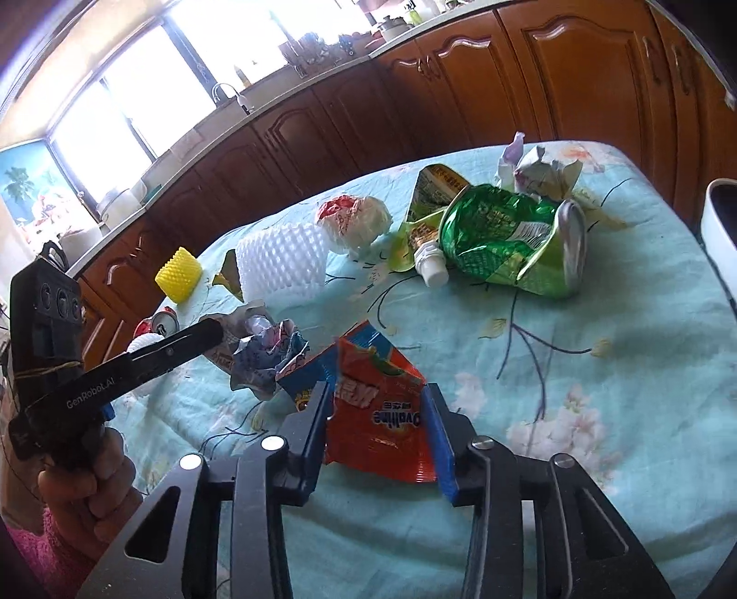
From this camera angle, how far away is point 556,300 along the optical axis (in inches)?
5.23

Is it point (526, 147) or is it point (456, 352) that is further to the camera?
point (526, 147)

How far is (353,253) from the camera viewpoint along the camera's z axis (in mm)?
236

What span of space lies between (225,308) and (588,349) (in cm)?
36.4

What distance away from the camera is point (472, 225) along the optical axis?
5.92 inches

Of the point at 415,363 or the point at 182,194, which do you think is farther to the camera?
the point at 182,194

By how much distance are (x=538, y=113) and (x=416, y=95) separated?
28.07 inches

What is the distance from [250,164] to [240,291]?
4.631 feet

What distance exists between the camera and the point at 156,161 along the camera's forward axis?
1.396 meters

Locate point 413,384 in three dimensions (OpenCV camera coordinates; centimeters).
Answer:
(1.7, 2.9, 11.5)

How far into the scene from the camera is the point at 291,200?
1.474 m

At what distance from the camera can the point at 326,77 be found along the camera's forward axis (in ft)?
3.575

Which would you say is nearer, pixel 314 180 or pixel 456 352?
pixel 456 352

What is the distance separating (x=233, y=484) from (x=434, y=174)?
0.256m

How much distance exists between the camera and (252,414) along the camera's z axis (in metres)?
0.183

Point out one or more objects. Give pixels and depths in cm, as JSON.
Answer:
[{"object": "crushed green can", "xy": [511, 240], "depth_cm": 14.0}, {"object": "red Ovaltine packet", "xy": [380, 410], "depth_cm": 11.1}]

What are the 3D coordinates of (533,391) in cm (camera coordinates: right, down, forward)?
(7.3, 3.5, 11.3)

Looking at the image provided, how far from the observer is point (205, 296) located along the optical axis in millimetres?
409
